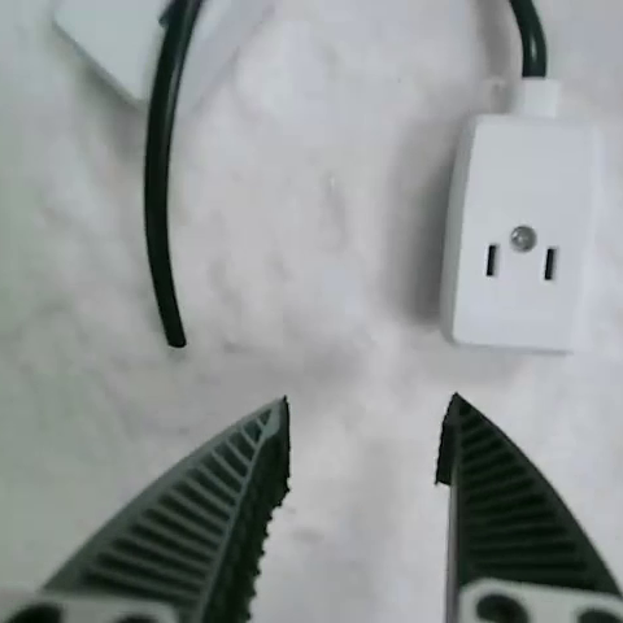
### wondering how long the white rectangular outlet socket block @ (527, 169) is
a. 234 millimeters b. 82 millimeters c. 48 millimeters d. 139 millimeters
c.

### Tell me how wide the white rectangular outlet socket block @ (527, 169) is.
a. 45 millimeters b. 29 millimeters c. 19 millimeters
b.

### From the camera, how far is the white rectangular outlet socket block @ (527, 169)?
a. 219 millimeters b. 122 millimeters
b.

